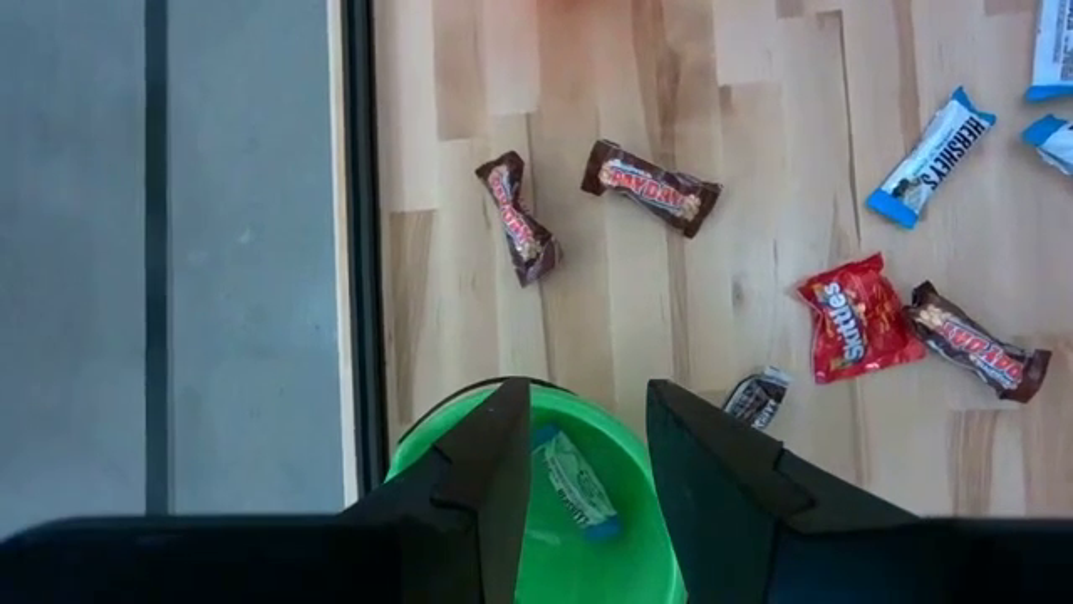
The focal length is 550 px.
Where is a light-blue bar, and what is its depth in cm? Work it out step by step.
Location: (570, 479)
Edge pixels: (543, 428), (609, 537)
Apparent size = √((609 − 543)² + (537 − 428)²) = 127 px
True size ≈ 8.9 cm
Depth = focal length × true size ÷ apparent size = 550 × 8.9 ÷ 127 = 38.5 cm
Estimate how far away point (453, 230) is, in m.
0.435
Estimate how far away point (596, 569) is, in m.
0.375
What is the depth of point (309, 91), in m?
1.403
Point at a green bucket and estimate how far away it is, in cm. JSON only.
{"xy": [629, 562], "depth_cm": 35.2}
